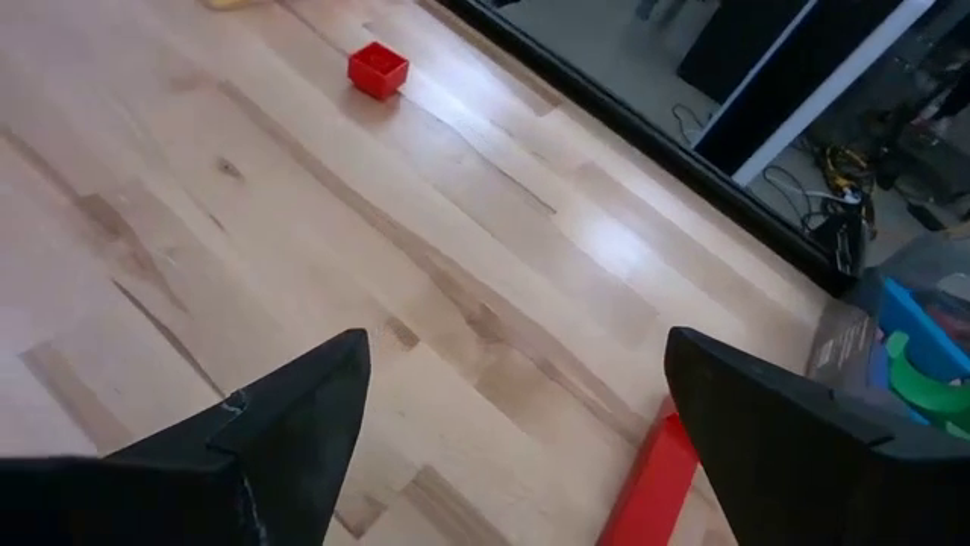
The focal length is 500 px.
First claim: the red bar is closer to the camera than the lone red cube at (x=379, y=69). Second claim: the lone red cube at (x=379, y=69) is closer to the camera than the red bar. Which should be rejected, the first claim or the second claim?
1: the first claim
2: the second claim
2
If you packed items into a bag while scanning the picture left to right, would the red bar go in after the lone red cube at (x=379, y=69)?
1: yes
2: no
1
If a ripple spread out evenly in all directions from the camera, which object would it pass first, the lone red cube at (x=379, y=69) or the red bar?
1: the lone red cube
2: the red bar
2
Would the lone red cube at (x=379, y=69) have to move rightward in the image to sit directly above or below the red bar?
1: yes
2: no
1
